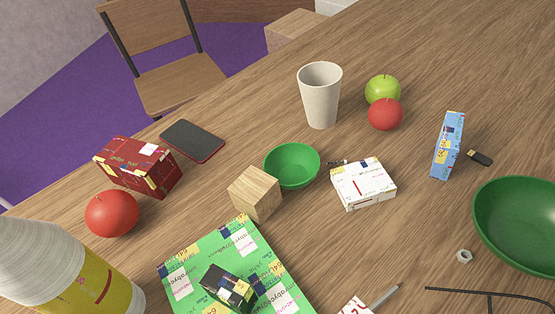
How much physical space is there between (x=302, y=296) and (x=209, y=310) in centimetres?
12.5

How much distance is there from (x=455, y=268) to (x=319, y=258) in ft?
0.603

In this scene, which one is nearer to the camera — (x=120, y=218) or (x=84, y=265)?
(x=84, y=265)

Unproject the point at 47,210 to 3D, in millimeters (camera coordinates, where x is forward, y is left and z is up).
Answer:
(601, 442, -104)

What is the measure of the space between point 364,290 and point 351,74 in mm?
507

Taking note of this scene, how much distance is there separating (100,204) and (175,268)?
15.9 centimetres

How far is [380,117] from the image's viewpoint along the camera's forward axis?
1.896 ft

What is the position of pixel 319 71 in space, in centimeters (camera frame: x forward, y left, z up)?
(61.8, -8.3, 16.9)

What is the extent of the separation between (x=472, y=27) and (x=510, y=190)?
554 millimetres

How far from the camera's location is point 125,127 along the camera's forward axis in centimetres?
221.4

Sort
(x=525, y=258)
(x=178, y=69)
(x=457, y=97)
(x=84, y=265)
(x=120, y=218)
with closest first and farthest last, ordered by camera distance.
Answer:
1. (x=84, y=265)
2. (x=525, y=258)
3. (x=120, y=218)
4. (x=457, y=97)
5. (x=178, y=69)

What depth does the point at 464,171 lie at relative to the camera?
0.527m

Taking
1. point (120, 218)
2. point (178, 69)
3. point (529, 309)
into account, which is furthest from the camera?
point (178, 69)

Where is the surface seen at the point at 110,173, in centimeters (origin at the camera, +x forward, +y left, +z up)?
(58.9, 31.5, -3.1)

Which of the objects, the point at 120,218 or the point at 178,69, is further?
the point at 178,69

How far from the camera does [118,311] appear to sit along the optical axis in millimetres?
397

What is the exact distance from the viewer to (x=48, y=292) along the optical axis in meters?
0.311

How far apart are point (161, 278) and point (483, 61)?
2.611 ft

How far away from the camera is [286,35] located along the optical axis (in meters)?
2.096

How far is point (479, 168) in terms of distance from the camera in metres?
0.527

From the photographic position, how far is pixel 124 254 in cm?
51.3

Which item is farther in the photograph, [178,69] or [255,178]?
[178,69]

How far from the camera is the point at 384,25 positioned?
890 mm
